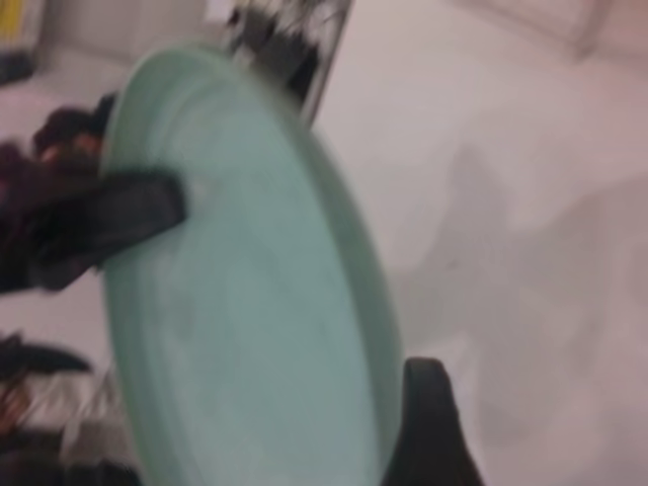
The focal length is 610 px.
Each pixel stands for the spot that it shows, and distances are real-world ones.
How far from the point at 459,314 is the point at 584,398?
0.115 metres

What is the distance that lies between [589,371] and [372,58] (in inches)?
16.18

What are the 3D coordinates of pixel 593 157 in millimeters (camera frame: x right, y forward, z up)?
(143, 324, 47)

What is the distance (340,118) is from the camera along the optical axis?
66.5 cm

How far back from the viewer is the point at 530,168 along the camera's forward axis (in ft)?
1.209

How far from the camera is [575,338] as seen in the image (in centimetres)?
31.2

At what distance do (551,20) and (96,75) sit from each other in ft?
7.892

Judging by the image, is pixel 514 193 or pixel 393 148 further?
pixel 393 148

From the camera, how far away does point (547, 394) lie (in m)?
0.324

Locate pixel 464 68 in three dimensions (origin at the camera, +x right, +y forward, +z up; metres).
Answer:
(0.107, 0.456, 0.132)

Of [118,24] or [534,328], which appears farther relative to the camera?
[118,24]

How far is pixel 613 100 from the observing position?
12.56 inches

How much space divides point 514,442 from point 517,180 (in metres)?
0.153

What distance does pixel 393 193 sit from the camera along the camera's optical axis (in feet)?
1.719

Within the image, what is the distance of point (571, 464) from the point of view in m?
0.301

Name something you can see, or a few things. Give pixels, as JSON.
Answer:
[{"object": "plate", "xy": [244, 305]}]

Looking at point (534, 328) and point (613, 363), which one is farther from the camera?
point (534, 328)

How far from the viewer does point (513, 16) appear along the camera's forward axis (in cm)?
41.1
